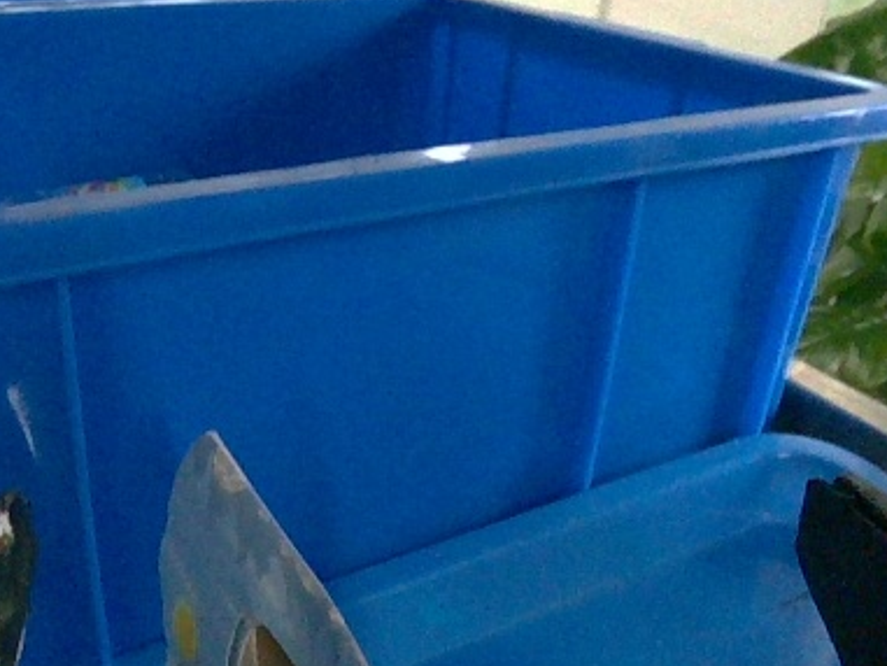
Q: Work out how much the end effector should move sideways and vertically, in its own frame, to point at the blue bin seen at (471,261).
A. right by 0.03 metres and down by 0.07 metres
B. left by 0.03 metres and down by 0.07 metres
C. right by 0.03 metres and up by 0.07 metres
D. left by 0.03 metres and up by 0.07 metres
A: A. right by 0.03 metres and down by 0.07 metres
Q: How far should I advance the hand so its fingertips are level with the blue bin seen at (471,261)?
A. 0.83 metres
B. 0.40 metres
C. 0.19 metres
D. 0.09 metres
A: C. 0.19 metres
